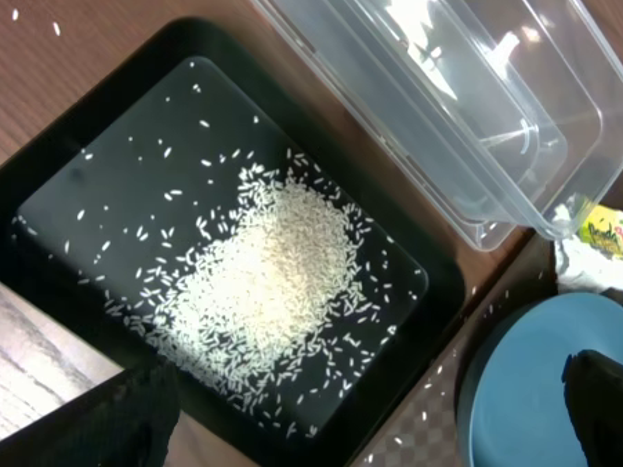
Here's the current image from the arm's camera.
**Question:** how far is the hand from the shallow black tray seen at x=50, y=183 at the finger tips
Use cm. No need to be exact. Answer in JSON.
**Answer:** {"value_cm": 27}

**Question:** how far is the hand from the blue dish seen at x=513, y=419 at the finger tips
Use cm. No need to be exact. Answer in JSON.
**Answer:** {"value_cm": 35}

